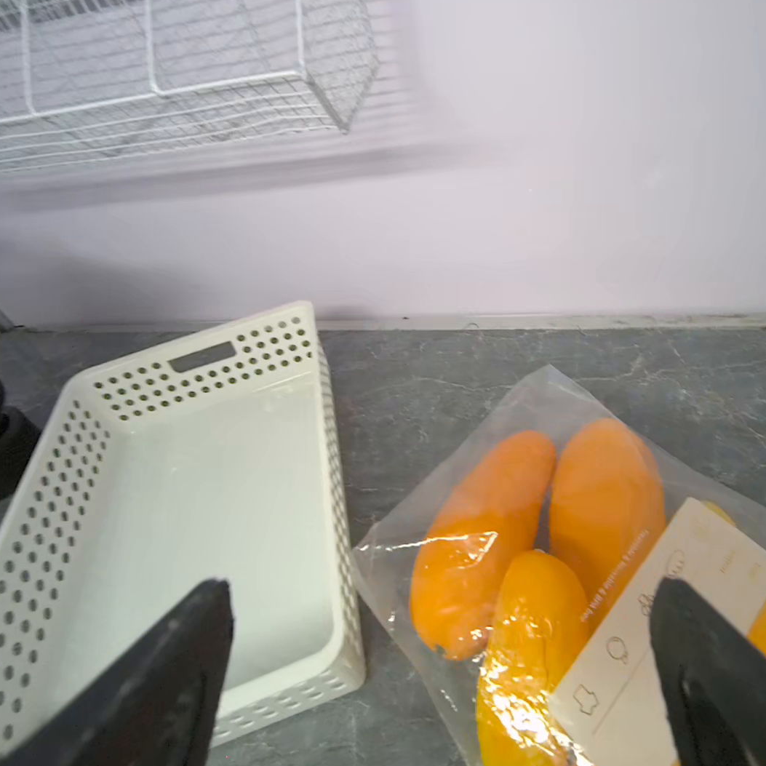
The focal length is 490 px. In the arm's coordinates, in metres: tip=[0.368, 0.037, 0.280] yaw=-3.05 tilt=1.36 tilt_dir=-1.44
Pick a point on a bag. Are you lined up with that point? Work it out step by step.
Bag: at (489, 551)
Going straight down, the gripper lands: below the image
Error right in the image ≈ -0.003 m
Error up in the image ≈ 0.116 m
Image right, in the arm's axes = (cos(yaw), sin(yaw)) = (cos(-3.05), sin(-3.05)) = (-0.996, -0.091)
Image up, in the arm's axes = (-sin(yaw), cos(yaw)) = (0.091, -0.996)
Move = error right × image right + error up × image up = -0.003 × (-0.996, -0.091) + 0.116 × (0.091, -0.996) = (0.014, -0.115) m
New position = tip + move = (0.368, 0.037) + (0.014, -0.115) = (0.382, -0.078) m
Length of the move = √(0.014² + (-0.115)²) = 0.116 m
Lined up (within 0.02 m)? 0.116 ≥ 0.02, so no
